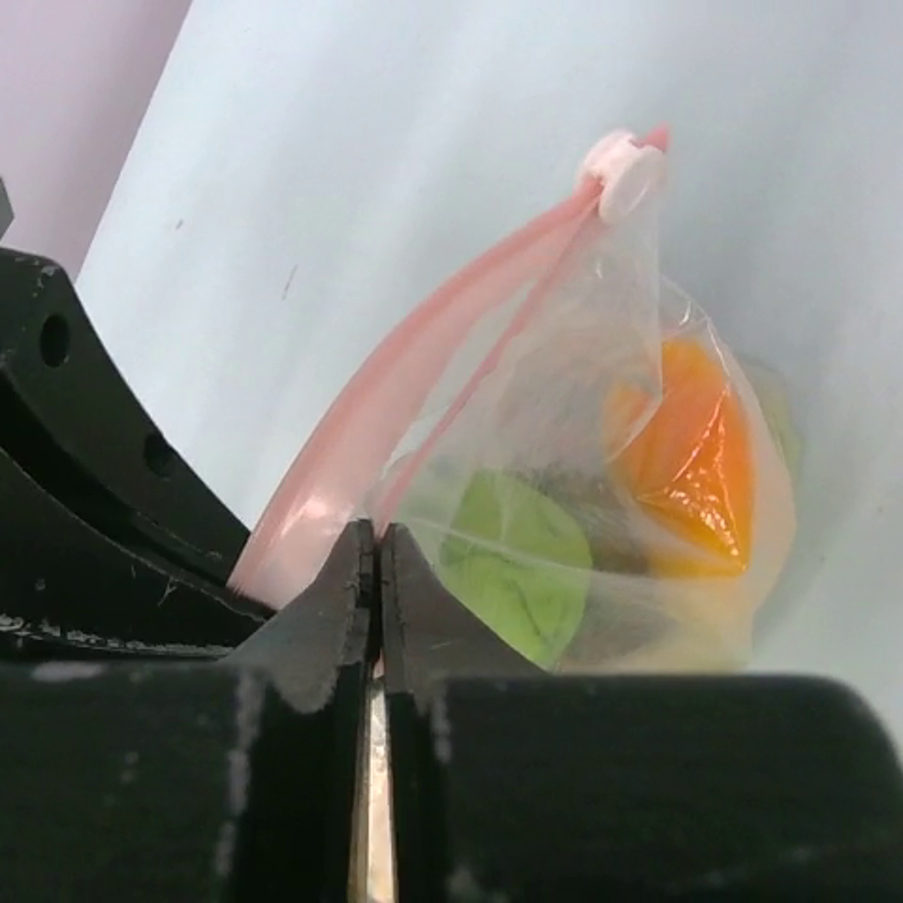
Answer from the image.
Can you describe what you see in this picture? A black gripper is at a see-through bag with a pink strip, which has green and orange items inside and lies on a pale surface.
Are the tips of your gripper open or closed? Closed together
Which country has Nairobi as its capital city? Nairobi is the capital of Kenya.
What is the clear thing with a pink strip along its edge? It is a clear plastic zip bag with a slider.
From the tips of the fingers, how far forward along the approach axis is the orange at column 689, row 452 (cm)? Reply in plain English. About 12.8 cm along the axis.
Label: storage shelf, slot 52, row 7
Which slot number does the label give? Slot 52
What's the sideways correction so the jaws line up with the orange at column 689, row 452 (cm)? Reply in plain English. Probably 13.8 cm to the right.
